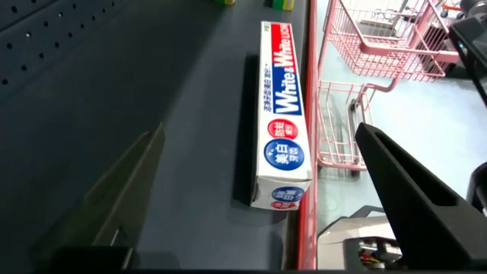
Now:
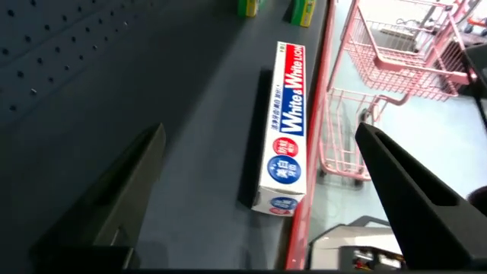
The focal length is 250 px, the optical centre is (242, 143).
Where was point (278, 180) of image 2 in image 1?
[279, 167]
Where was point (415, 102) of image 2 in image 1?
[403, 87]
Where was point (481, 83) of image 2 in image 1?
[474, 56]
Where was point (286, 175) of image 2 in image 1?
[287, 160]
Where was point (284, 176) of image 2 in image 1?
[285, 162]
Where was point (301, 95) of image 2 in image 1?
[294, 73]
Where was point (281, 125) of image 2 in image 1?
[275, 106]
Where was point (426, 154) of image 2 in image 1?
[418, 138]
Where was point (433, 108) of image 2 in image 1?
[420, 92]
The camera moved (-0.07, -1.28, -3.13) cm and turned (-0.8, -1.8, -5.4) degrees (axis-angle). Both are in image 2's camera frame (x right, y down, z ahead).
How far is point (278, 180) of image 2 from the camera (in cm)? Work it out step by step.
In image 1: (279, 167)
Lens distortion: small
With the camera's turn undone = (279, 167) rotated by (0.8, 1.8, 5.4) degrees = (285, 167)
Disparity in y = 167 − 180 = -13 px
Pixels from centre = 167 − 143 = 24 px
Depth = (focal length × move down − pixels from centre × move ahead) / disparity = (250 × (-1.28) − 24 × (-3.13)) / (-13) = (-320 − (-75.12)) / (-13) = -244.88 / (-13) = 18.8 cm
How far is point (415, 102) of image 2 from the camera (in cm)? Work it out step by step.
In image 1: (403, 87)
Lens distortion: small
With the camera's turn undone = (403, 87) rotated by (0.8, 1.8, 5.4) degrees = (420, 98)
Disparity in x = 420 − 415 = 5 px, too small to triangulate
Depth ≈ 185.0 cm
